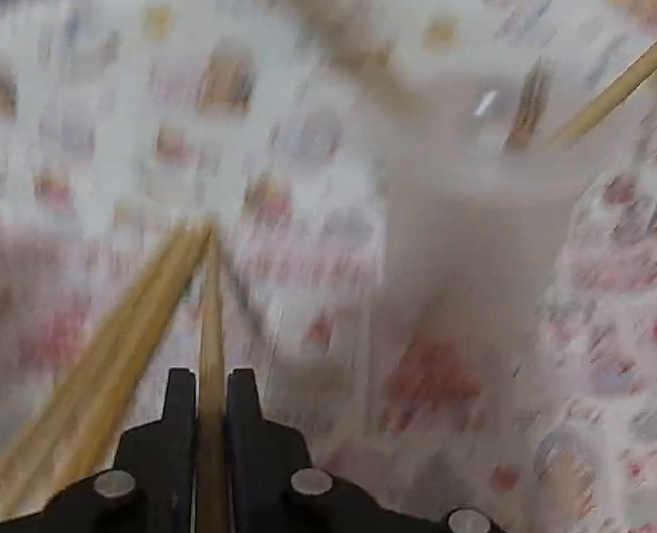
which one closer to camera, pixel 428,193 or pixel 244,469?
pixel 244,469
Roughly how far is pixel 428,193 from pixel 556,83 in the actual scene? [centimeters] No need to be exact. Digits only.
9
Of the two, pixel 572,100 and pixel 185,180, which is closest to the camera?
pixel 572,100
